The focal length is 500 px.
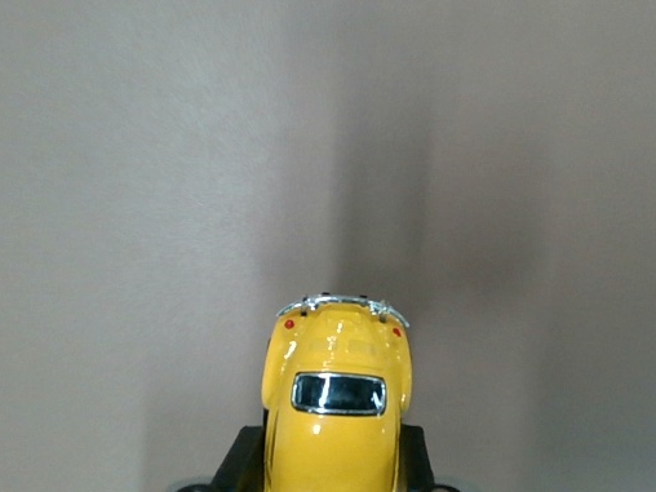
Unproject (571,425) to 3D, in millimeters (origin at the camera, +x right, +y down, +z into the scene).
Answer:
(142, 105, 278)

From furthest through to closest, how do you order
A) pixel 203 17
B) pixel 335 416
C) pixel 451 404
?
pixel 451 404 > pixel 203 17 > pixel 335 416

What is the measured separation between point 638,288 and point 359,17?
209 mm

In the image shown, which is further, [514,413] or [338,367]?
[514,413]

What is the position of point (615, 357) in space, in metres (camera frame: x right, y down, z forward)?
(0.165, 0.064, 0.273)

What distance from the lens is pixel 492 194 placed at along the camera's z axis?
258 millimetres

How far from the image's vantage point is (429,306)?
26.4cm

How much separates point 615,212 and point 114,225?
0.261 meters

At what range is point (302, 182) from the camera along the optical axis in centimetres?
25.3

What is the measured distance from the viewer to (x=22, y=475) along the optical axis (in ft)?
0.876

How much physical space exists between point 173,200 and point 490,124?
6.43 inches

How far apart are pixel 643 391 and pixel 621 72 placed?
180 millimetres

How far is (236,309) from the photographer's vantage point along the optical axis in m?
0.260

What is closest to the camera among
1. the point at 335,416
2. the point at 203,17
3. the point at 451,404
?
the point at 335,416

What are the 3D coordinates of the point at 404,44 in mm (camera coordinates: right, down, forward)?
(38, -99, 247)

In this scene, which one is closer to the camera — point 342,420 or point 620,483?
point 342,420

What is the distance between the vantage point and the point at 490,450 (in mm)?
277

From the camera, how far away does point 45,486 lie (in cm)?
26.8

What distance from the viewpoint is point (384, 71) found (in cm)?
24.8

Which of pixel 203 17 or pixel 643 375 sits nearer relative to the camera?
pixel 203 17

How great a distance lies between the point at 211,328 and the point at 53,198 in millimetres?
98

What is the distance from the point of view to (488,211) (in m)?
0.259

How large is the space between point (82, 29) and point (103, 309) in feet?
0.435
